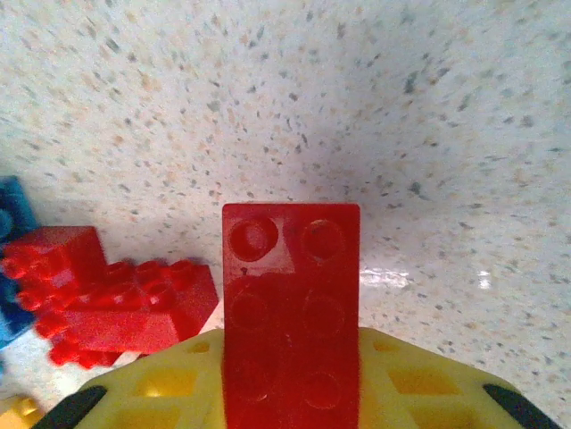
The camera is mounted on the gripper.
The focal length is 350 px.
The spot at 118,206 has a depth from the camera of 14.5cm.
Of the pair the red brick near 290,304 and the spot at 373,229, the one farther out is the spot at 373,229.
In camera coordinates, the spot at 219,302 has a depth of 15.3cm.
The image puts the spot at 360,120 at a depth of 10.8cm.
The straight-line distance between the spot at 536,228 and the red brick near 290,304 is 8.5cm.
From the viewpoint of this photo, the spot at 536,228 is 10.9cm away.
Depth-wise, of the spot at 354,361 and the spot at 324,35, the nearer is the spot at 354,361.
